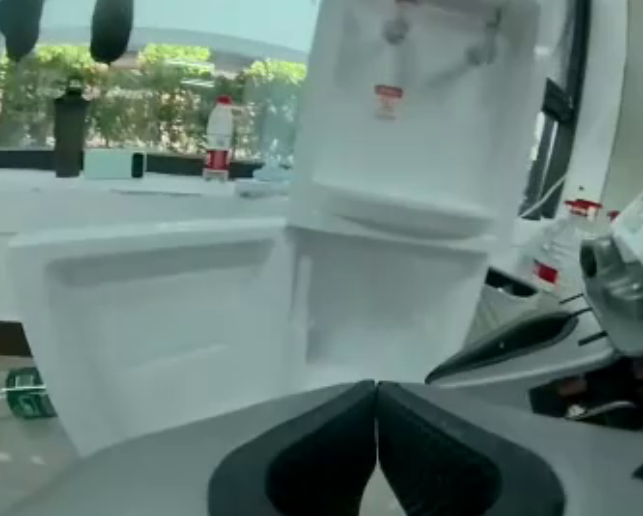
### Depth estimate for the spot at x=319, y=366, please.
About 18.6 in.

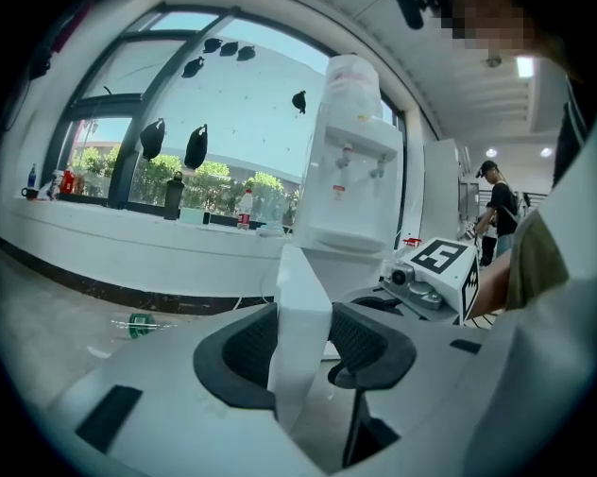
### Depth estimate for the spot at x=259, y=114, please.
About 31.2 in.

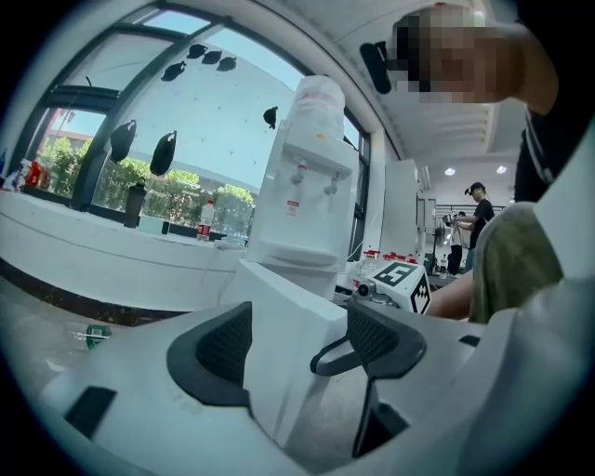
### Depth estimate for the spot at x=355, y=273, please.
About 45.3 in.

